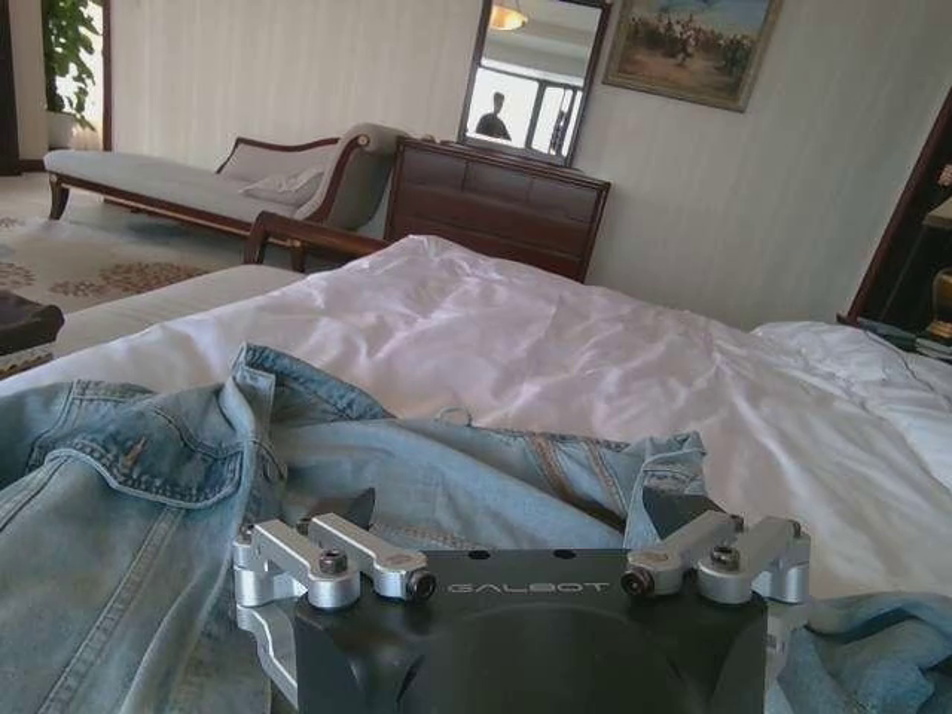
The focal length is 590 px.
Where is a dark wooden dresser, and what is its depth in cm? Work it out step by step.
Position in the image: (503, 207)
Edge pixels: (392, 186), (597, 228)
Span in the image = √((597 − 392)² + (228 − 186)²) = 209 px
True span ≈ 113.1 cm
Depth = focal length × true span / span in the image = 590 × 113.1 / 209 = 319.3 cm
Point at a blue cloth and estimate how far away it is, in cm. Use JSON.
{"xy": [130, 484], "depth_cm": 39.4}
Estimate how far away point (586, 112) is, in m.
3.338
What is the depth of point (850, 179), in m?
3.210
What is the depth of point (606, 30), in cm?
318.3
